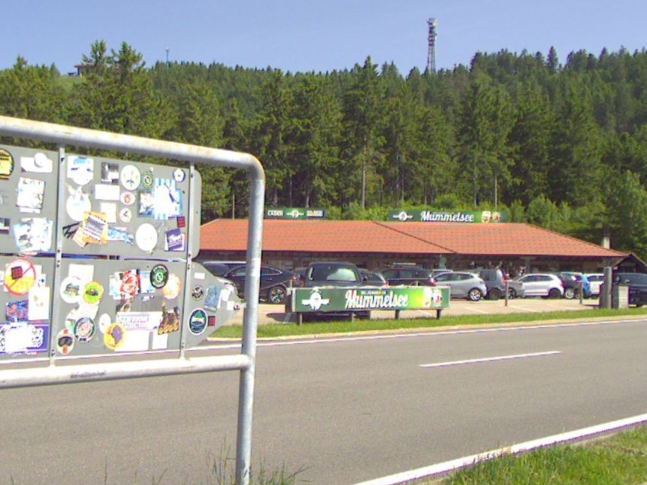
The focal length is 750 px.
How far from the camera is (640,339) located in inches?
641

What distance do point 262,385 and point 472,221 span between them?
220ft

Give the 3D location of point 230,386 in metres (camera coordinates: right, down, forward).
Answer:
(-1.07, 1.58, 8.53)

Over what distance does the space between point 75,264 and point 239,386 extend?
6.19 metres

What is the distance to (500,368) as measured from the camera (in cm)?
1109

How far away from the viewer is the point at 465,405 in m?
7.90

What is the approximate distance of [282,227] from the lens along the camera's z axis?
68965mm

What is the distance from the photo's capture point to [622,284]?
35125 millimetres

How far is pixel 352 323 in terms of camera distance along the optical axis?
16.7 meters

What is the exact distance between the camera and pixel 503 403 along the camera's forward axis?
329 inches

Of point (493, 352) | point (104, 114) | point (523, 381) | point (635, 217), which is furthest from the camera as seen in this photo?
point (635, 217)

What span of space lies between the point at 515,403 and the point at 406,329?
871cm

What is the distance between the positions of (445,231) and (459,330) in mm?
55013

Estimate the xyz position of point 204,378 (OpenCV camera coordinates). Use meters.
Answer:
(-1.44, 1.59, 8.98)

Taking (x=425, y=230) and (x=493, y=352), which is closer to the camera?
(x=493, y=352)

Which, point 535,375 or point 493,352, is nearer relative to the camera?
point 535,375

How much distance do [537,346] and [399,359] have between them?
3712 millimetres

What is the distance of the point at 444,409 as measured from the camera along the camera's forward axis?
25.8ft

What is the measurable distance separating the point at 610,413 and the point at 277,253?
61.1 meters

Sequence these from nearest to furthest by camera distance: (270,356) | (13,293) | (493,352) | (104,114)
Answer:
(13,293) < (270,356) < (493,352) < (104,114)

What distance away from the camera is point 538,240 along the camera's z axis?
235 feet

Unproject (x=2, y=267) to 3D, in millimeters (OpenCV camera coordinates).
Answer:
(-1042, 77, 2306)

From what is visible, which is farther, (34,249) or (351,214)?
(351,214)
